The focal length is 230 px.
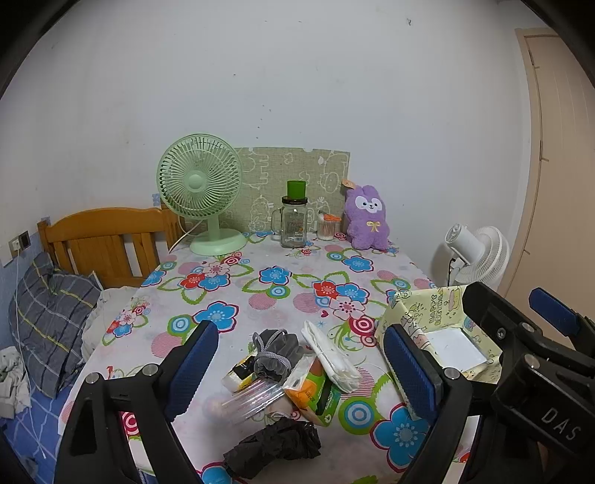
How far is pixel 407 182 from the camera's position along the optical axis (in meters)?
0.75

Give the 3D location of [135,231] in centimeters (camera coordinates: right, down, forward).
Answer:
(-61.8, -10.9, 69.5)

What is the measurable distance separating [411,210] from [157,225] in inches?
37.29

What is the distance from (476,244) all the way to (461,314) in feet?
1.74

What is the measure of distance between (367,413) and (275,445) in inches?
5.13

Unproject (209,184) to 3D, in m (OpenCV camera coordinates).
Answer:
(-0.210, -0.178, 0.484)

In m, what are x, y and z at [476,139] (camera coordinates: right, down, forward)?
(0.770, -0.525, 0.667)

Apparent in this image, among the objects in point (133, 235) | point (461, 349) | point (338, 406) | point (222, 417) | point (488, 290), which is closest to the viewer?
point (488, 290)

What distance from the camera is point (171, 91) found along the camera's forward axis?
1.716 ft

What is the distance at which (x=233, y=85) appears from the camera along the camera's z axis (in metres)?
0.55

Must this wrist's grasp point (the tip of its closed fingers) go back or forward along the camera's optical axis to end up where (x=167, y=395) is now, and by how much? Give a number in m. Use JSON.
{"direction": "back", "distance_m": 0.072}

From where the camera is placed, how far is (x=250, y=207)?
751 millimetres

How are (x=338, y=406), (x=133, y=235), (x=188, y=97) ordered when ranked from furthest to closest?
(x=133, y=235) > (x=188, y=97) > (x=338, y=406)

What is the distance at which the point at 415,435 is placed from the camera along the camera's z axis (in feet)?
0.63

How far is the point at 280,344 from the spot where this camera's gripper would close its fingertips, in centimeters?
13.3

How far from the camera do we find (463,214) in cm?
82.3

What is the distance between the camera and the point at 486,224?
0.85 metres

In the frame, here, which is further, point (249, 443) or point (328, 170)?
point (328, 170)

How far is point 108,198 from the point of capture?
0.65 meters

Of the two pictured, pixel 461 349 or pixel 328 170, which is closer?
pixel 461 349

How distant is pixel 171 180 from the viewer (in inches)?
18.34

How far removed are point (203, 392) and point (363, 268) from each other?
46.2 centimetres

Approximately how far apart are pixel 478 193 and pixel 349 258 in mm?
762

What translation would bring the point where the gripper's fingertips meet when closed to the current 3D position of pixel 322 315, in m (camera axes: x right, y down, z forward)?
(0.041, 0.065, 0.277)

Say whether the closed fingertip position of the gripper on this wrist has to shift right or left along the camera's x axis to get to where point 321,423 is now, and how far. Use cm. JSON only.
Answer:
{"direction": "right", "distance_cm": 2.4}

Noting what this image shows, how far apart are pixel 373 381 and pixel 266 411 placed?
15.1 centimetres

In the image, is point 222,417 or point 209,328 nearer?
point 209,328
